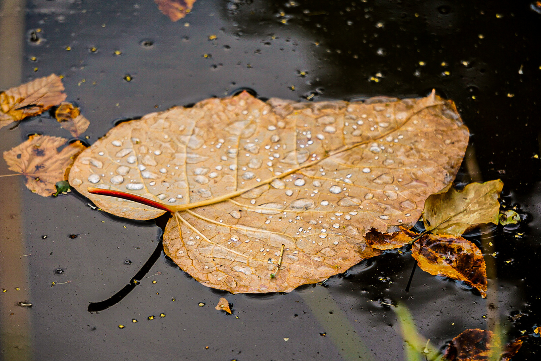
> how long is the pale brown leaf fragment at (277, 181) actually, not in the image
Estimated 17.0 centimeters.
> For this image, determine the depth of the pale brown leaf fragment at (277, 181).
Around 21.7 centimeters.
